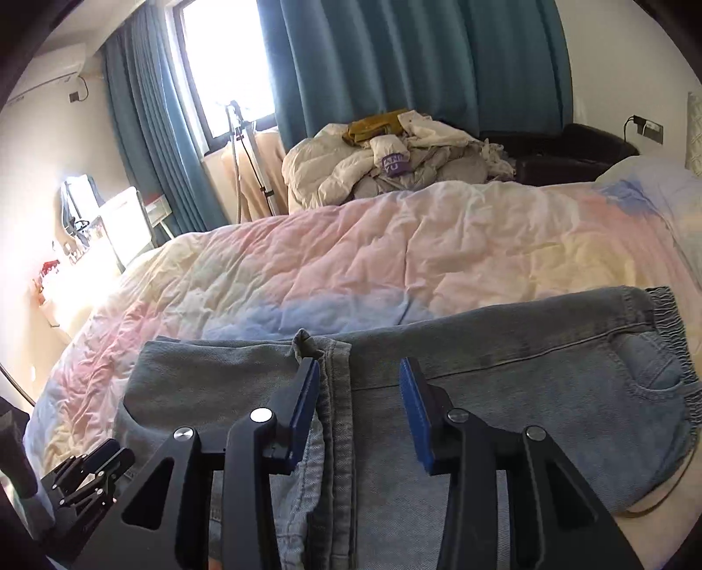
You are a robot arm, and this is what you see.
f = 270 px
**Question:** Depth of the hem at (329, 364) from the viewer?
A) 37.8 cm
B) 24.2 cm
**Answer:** B

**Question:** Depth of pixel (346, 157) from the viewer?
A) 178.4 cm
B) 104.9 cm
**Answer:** B

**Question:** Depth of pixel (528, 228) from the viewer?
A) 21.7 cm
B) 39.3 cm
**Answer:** B

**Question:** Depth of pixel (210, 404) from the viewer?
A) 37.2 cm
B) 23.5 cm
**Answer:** B

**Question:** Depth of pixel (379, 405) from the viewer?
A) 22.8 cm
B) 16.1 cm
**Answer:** A

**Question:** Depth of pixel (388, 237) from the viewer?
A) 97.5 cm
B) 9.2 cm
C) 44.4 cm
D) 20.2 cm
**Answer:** C

